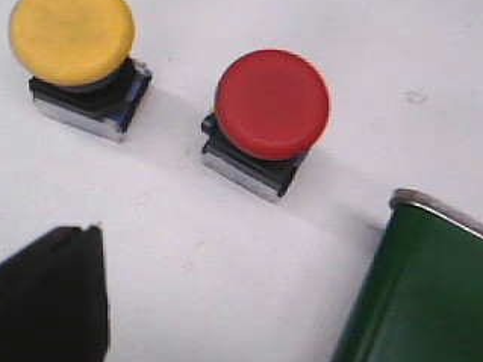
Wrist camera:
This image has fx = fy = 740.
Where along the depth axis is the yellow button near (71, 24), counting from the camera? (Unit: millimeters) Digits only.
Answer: 242
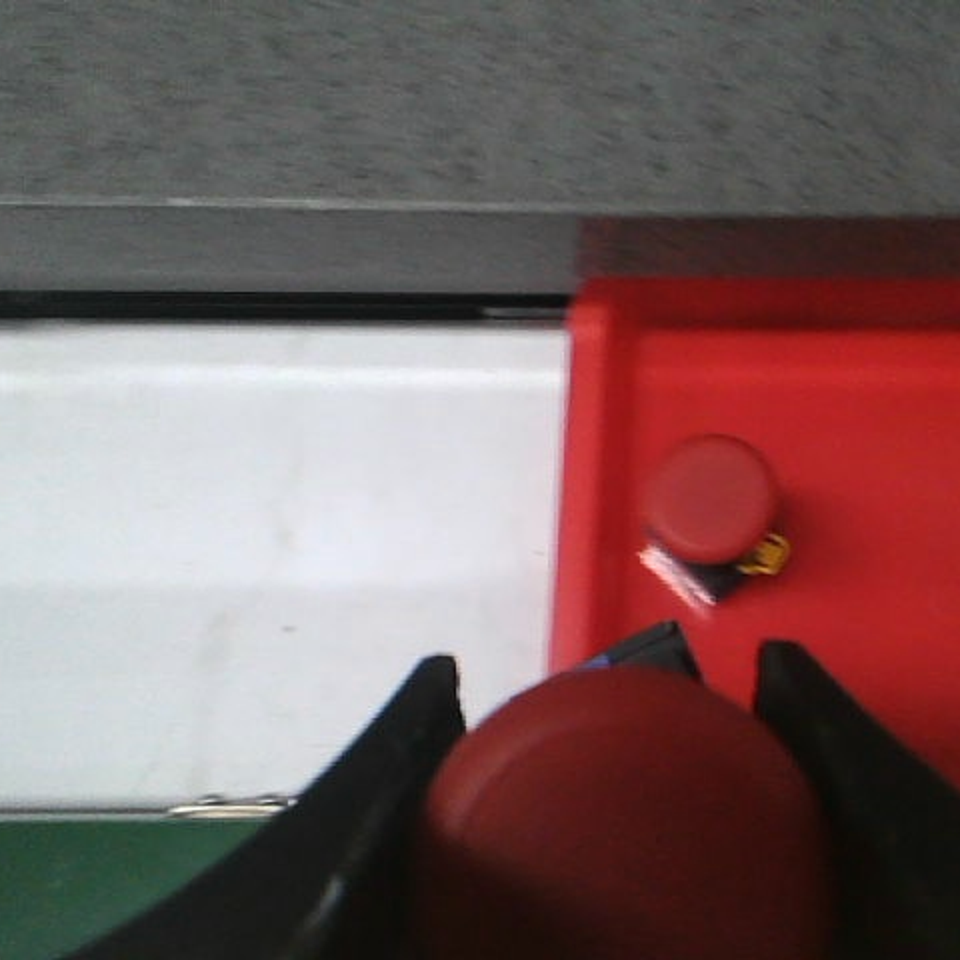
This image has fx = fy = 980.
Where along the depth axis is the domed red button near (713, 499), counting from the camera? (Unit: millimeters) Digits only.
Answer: 274
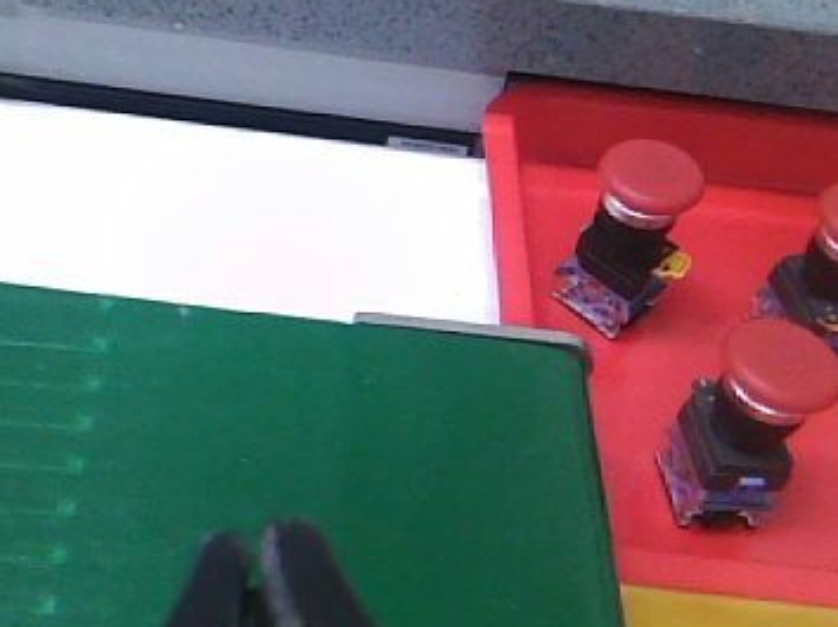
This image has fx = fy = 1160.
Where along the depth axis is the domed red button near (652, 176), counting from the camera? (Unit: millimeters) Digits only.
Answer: 428
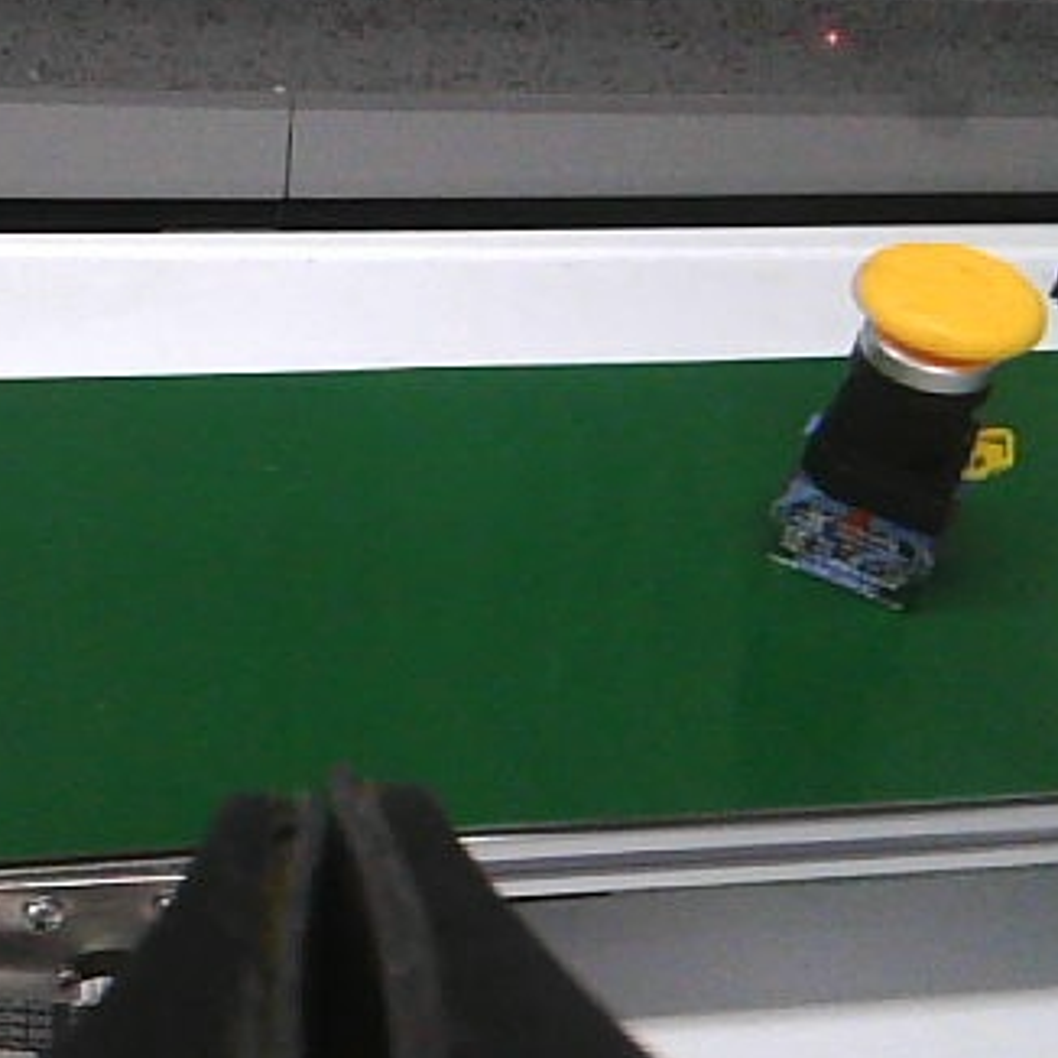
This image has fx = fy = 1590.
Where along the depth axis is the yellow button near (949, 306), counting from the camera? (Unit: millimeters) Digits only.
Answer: 333
